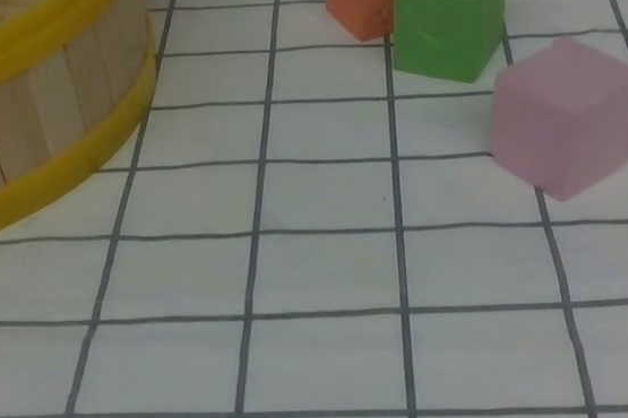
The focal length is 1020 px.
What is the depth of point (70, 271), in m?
0.34
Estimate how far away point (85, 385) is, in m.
0.30
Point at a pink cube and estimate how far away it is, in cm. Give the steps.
Location: (567, 93)
Edges: (532, 184), (595, 50)
Apparent size = sqrt((595 - 532)^2 + (184 - 50)^2) = 148 px
Actual size ≈ 4.9 cm
Depth = focal length * actual size / apparent size = 1020 * 4.9 / 148 = 33.8 cm
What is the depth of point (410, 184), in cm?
36.0
